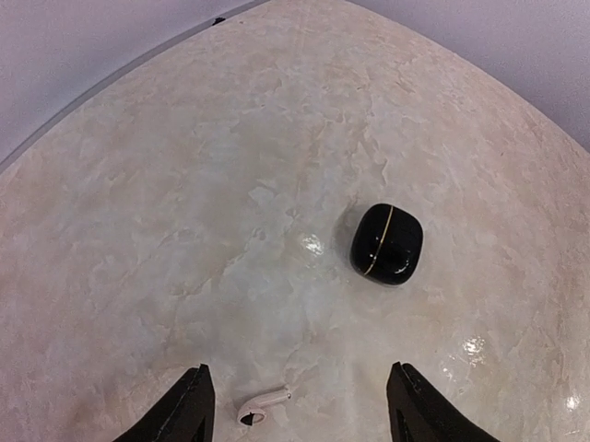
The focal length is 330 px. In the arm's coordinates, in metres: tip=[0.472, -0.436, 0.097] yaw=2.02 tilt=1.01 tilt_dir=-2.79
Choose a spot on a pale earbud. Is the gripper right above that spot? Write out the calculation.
Pale earbud: pixel (251, 413)
Going straight down, the gripper lands at: (278, 390)
Offset right in the image ≈ -0.015 m
Offset up in the image ≈ -0.014 m
Image right, in the arm's axes = (cos(yaw), sin(yaw)) = (cos(2.02), sin(2.02)) = (-0.434, 0.901)
Image up, in the arm's axes = (-sin(yaw), cos(yaw)) = (-0.901, -0.434)
Move = offset right × image right + offset up × image up = -0.015 × (-0.434, 0.901) + (-0.014) × (-0.901, -0.434) = (0.019, -0.007) m
New position = tip + move = (0.472, -0.436) + (0.019, -0.007) = (0.491, -0.443) m
Distance to move = √(0.019² + (-0.007)²) = 0.02025 m
Lined up (within 0.02 m)? 0.02025 ≥ 0.02, so no
